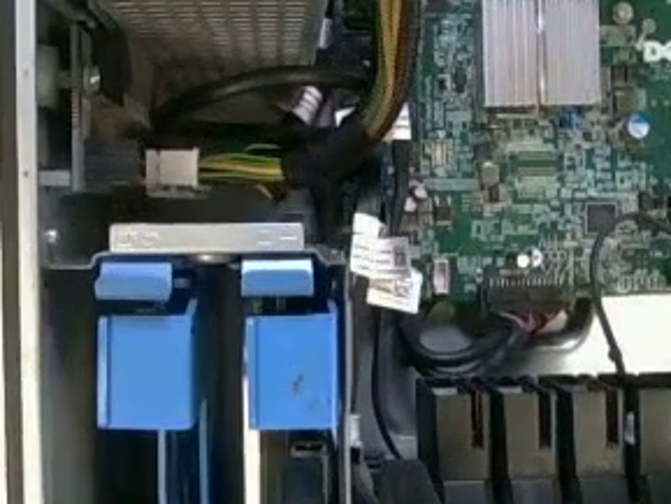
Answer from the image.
### What depth does the camera see the spot at (484, 56) at, in cm? Reply in plain English.
From the lens, the spot at (484, 56) is about 34.0cm away.

### Guess how far the spot at (604, 110) is from the lens. I need it in cm. Reply in plain English.
Measured from the camera, the spot at (604, 110) is 35.4cm away.

### How far off is the spot at (196, 449) from whoever took this picture, in cm? Reply in plain English.
The depth at the spot at (196, 449) is 24.8cm.

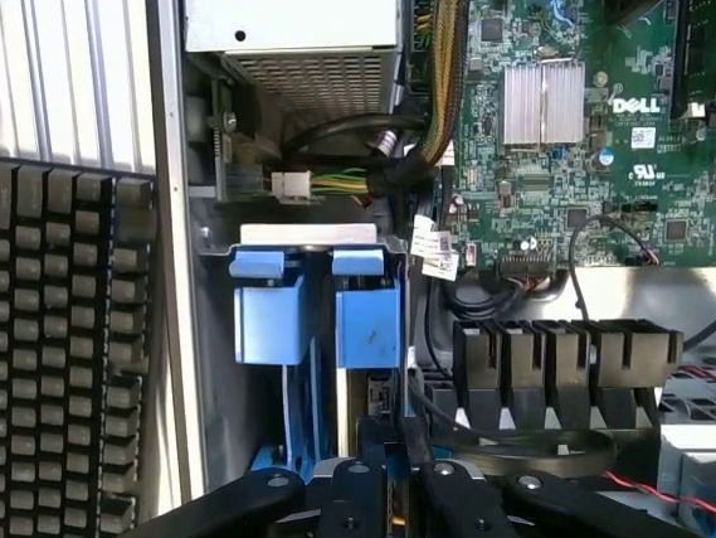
### What depth does the camera see the motherboard near (579, 135) at, in cm? Reply in plain English.
From the lens, the motherboard near (579, 135) is about 27.9cm away.

### Guess how far the black keyboard near (39, 350) is from the lens. I need it in cm. Reply in plain English.
Measured from the camera, the black keyboard near (39, 350) is 30.6cm away.

### How far off is the spot at (549, 9) from whoever took this picture, in cm? Reply in plain English.
The depth at the spot at (549, 9) is 27.4cm.

